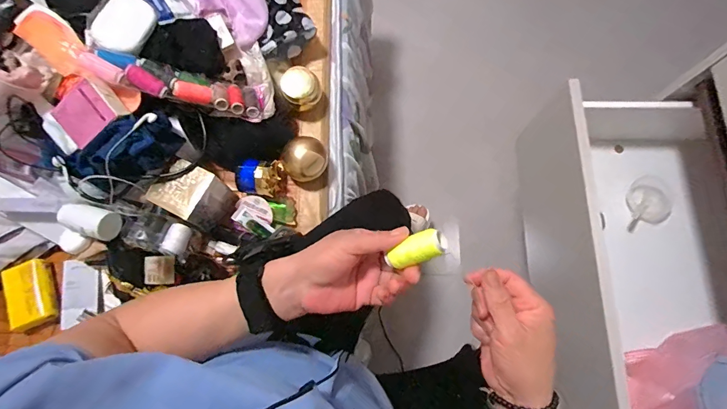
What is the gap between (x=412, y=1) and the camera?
63.45 inches

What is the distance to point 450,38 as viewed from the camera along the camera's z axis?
162.8cm

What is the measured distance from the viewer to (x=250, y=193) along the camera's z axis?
629 mm

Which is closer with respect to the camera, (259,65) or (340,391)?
(340,391)

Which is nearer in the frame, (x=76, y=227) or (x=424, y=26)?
(x=76, y=227)

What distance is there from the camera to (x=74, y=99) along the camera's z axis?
1.665 feet

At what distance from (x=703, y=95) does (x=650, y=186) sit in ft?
0.650

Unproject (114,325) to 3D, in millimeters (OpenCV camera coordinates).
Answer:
(-234, 113, 351)

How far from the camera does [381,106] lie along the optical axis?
1570 millimetres

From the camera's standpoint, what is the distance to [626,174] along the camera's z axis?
82.2cm

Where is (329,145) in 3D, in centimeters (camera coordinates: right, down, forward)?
(-6.2, -10.6, 68.2)

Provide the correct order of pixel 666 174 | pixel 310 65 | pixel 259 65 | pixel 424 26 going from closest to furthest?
pixel 259 65
pixel 310 65
pixel 666 174
pixel 424 26

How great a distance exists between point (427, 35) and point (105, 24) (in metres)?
1.368

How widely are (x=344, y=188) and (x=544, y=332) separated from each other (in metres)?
0.433

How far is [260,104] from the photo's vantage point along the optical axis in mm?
604

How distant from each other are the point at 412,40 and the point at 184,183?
139.6 cm

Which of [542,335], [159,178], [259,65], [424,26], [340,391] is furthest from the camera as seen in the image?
[424,26]

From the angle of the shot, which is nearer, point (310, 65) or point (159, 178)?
point (159, 178)

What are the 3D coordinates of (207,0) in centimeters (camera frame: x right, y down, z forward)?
(-25.2, -32.9, 61.2)

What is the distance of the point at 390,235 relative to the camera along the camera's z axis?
1.106ft

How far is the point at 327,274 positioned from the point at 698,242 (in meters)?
0.844

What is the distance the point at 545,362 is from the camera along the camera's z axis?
31.0cm

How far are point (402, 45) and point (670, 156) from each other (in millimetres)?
1177
